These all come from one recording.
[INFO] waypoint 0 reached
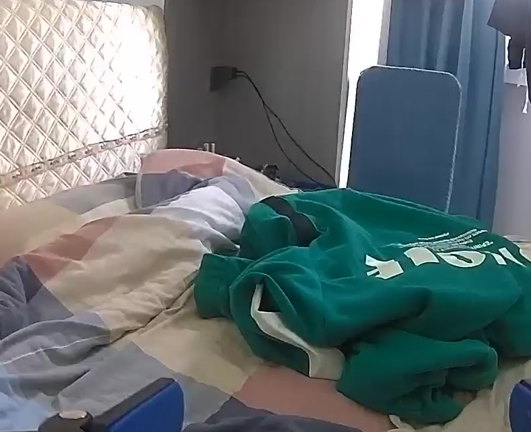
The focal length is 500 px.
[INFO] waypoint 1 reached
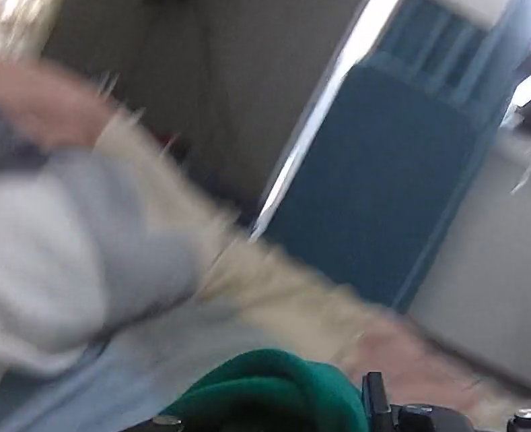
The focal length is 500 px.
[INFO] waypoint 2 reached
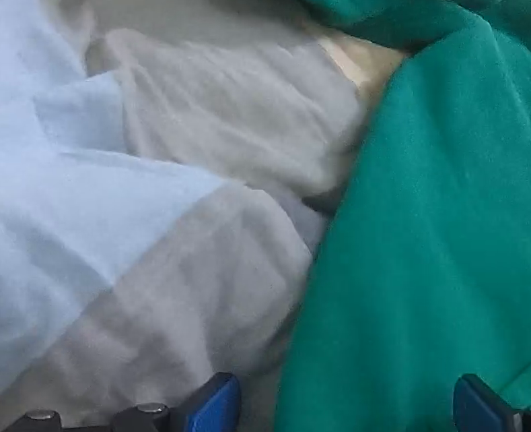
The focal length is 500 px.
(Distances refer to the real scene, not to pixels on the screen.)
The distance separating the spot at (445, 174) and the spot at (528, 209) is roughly 0.06 m.
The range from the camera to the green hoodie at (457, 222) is 0.23 m.
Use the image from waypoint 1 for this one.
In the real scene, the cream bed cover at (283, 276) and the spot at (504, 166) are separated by 1.79 m, point to point.
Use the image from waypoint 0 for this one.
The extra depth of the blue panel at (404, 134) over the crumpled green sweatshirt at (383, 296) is 1.19 m.
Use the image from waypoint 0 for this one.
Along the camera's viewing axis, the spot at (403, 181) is 1.82 m out.
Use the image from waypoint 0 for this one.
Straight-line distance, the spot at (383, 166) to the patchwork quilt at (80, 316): 1.39 m.
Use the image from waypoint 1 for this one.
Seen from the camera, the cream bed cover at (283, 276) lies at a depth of 0.60 m.
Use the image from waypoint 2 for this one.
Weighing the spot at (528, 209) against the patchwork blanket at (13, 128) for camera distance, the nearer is the patchwork blanket at (13, 128).
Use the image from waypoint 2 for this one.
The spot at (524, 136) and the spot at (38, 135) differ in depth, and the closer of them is the spot at (38, 135).
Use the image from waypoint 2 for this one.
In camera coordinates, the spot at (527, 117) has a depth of 0.32 m.
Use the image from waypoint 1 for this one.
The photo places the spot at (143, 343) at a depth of 0.40 m.
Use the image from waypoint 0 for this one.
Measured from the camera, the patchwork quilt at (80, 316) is 0.69 m away.
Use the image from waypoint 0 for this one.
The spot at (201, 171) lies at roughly 1.23 m from the camera.
